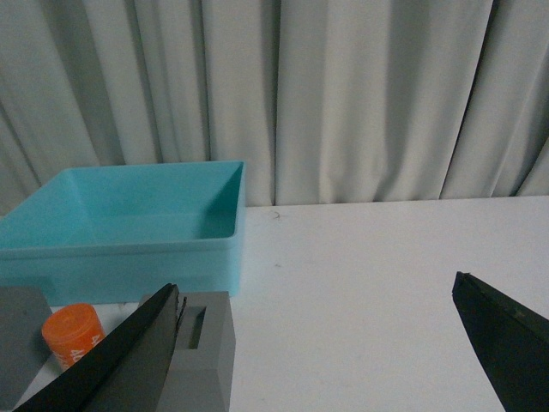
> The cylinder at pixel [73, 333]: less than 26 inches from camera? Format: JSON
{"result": true}
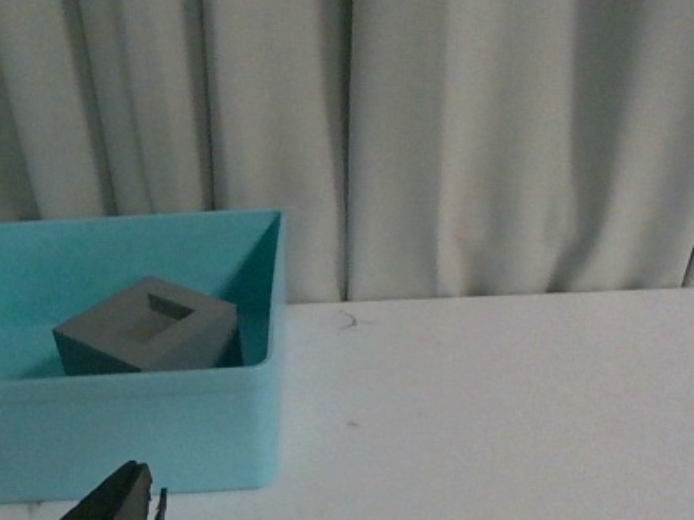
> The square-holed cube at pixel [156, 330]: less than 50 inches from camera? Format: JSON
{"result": true}
